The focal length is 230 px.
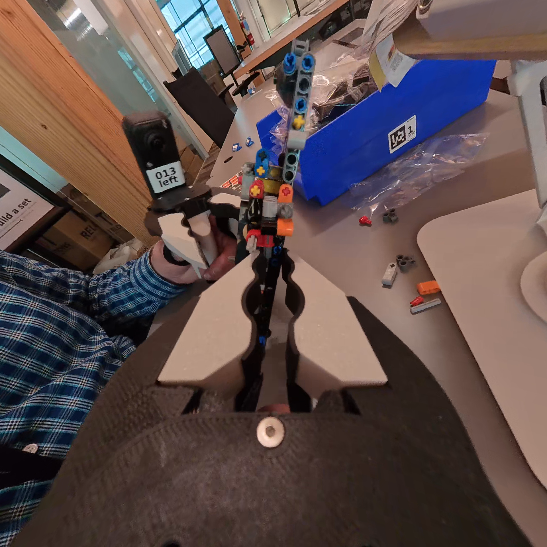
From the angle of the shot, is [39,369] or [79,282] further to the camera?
[79,282]

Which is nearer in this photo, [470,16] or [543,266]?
[470,16]

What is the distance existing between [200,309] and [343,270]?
204mm

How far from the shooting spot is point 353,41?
3.198 ft

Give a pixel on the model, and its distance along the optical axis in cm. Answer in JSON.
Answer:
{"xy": [267, 204], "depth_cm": 11.3}

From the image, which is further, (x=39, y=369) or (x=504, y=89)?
(x=504, y=89)

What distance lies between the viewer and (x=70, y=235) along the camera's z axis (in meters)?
2.49

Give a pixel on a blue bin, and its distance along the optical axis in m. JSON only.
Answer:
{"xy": [385, 133], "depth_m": 0.301}

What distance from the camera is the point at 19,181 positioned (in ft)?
1.66

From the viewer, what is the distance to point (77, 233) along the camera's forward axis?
8.434 ft

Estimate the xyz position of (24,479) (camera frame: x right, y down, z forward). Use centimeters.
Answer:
(-20.7, 17.1, 19.1)

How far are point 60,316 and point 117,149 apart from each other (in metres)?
0.51

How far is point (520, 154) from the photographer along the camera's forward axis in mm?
243

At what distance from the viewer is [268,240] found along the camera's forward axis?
0.12m

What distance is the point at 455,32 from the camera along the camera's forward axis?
107mm

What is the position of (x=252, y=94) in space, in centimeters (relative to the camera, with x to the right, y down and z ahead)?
(-12.7, -107.6, 137.6)

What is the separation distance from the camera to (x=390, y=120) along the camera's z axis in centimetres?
29.1

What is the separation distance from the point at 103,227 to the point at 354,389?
3.41 meters

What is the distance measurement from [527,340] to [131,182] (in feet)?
2.56
